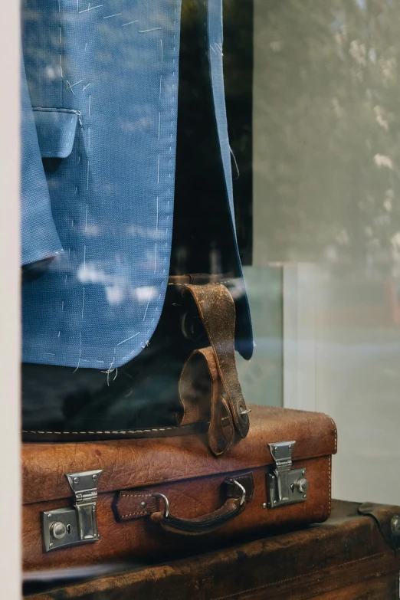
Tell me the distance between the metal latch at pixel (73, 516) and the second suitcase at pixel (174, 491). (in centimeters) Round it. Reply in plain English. approx 15 cm
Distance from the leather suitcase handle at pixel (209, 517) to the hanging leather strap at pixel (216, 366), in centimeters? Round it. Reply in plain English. Estimated: 18 cm.
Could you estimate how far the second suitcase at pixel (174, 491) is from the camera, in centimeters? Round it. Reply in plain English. Estimated at 136 cm.
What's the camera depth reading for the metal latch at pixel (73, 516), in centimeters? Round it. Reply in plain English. Close to 126 cm.
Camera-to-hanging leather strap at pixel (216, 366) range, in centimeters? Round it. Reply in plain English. About 137 cm.
